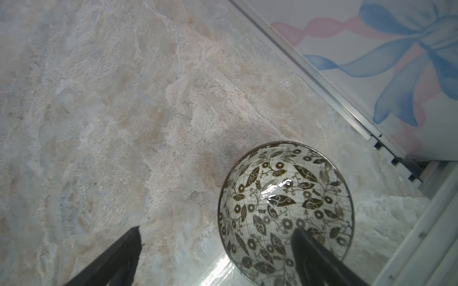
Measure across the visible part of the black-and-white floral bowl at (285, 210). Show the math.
Real size ≈ 11.7 cm
Edge pixels: (224, 248), (342, 177)
Apparent size = sqrt((342 - 224)^2 + (248 - 177)^2) = 138 px
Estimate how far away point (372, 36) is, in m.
0.177
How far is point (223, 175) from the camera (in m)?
0.194
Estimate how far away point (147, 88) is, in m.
0.202
